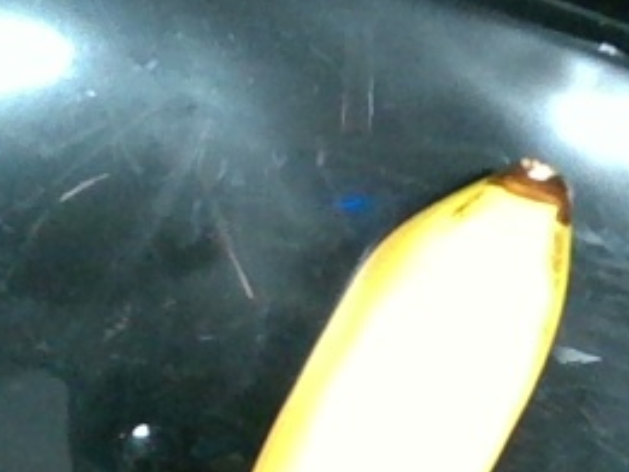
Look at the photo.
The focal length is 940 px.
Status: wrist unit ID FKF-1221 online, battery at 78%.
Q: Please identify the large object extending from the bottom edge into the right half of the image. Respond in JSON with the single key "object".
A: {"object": "banana"}
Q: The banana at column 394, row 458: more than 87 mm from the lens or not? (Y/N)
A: Y
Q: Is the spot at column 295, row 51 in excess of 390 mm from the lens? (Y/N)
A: N
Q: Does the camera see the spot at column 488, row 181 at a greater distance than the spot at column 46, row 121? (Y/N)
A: N
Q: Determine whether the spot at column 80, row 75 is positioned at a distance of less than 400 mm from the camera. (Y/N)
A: Y
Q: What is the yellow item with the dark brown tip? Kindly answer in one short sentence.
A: The yellow item with the dark brown tip is a banana.
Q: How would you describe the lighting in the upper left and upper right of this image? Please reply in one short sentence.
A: Bright white glare is reflected off the dark surface in both areas.
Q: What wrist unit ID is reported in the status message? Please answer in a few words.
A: FKF-1221
